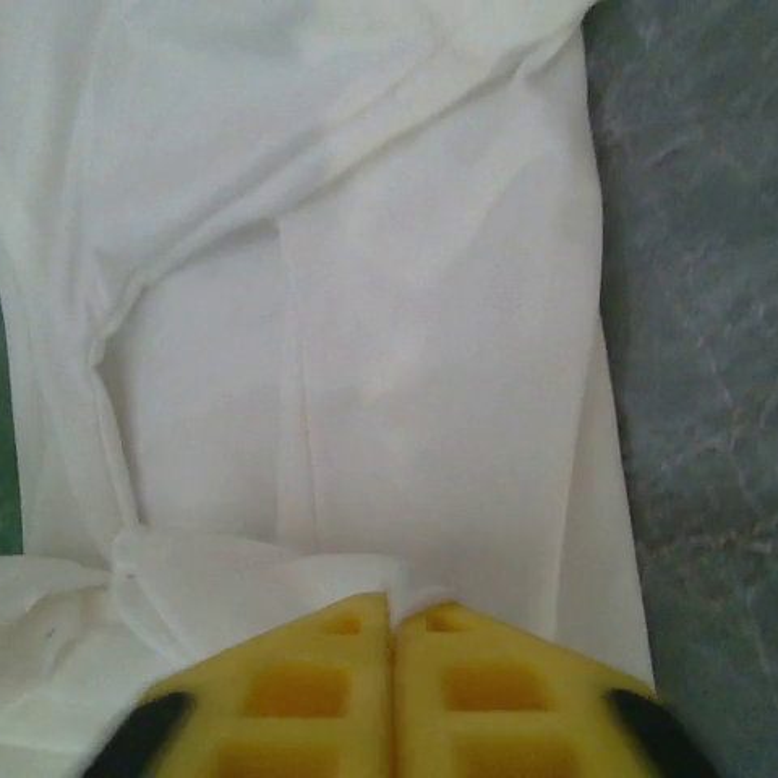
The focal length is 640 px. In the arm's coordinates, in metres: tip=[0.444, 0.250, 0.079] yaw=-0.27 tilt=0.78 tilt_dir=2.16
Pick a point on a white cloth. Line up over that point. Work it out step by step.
White cloth: at (297, 227)
Going straight down, the gripper lands at: (553, 548)
Offset right in the image ≈ -0.069 m
Offset up in the image ≈ 0.080 m
Image right, in the arm's axes = (cos(yaw), sin(yaw)) = (cos(-0.27), sin(-0.27)) = (0.964, -0.267)
Image up, in the arm's axes = (-sin(yaw), cos(yaw)) = (0.267, 0.964)
Move = offset right × image right + offset up × image up = -0.069 × (0.964, -0.267) + 0.080 × (0.267, 0.964) = (-0.045, 0.096) m
Target = tip + move = (0.444, 0.250) + (-0.045, 0.096) = (0.399, 0.346) m
Distance to move = √((-0.045)² + 0.096²) = 0.106 m
Lined up before the move (within 0.02 m)? 0.106 ≥ 0.02, so no
